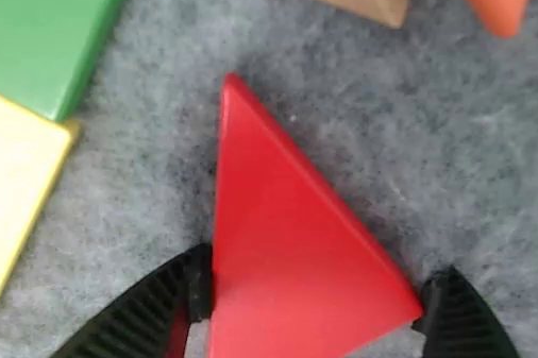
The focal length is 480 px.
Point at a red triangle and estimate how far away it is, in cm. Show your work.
Position in the image: (309, 289)
Edge pixels: (214, 249), (389, 259)
Size in the image = sqrt((389 - 214)^2 + (259 - 249)^2) = 175 px
True size: about 3.9 cm
Depth = focal length * true size / size in the image = 480 * 3.9 / 175 = 10.7 cm
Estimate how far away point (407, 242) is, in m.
0.112
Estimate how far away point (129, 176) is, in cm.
10.6
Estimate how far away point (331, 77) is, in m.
0.095
